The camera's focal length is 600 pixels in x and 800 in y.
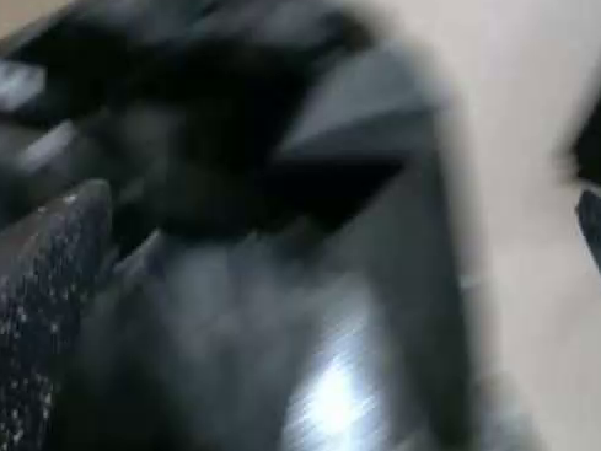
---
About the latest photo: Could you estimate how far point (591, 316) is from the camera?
492 mm or so.
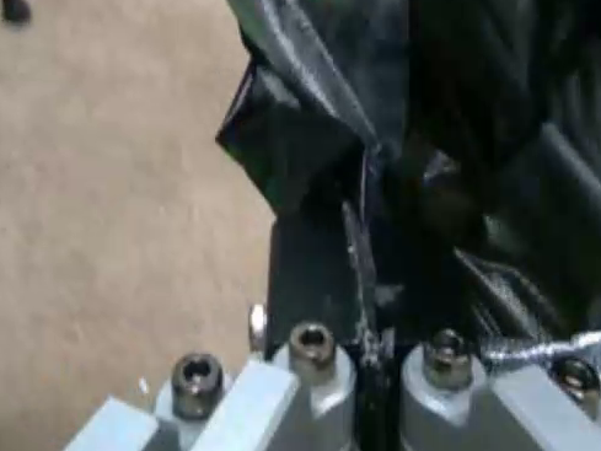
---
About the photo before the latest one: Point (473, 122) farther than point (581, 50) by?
Point (473, 122) is 88 mm farther back.
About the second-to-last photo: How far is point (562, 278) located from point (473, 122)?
approx 135 mm
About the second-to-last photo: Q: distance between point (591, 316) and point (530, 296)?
Just about 56 mm.
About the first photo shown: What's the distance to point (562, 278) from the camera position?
I'd say 510 mm.
